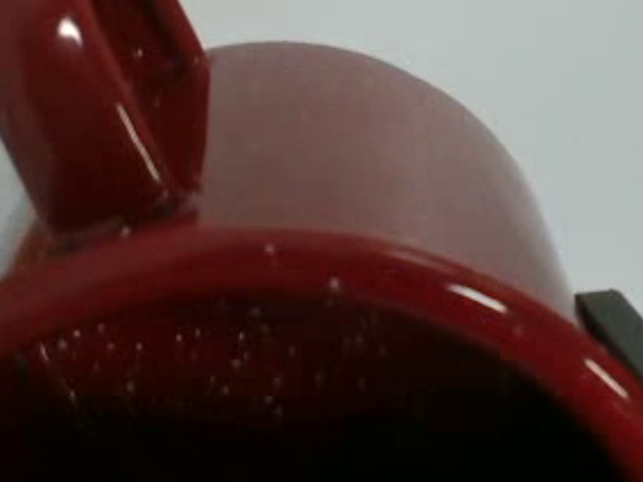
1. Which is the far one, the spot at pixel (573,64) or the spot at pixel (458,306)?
The spot at pixel (573,64)
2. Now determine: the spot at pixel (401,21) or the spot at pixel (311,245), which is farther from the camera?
The spot at pixel (401,21)
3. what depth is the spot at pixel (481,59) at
36.2 centimeters
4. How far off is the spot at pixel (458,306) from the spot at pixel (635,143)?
25.3 centimeters
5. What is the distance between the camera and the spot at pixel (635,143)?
36.3 centimeters
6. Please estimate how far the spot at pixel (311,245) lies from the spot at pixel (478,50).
25.0 centimeters
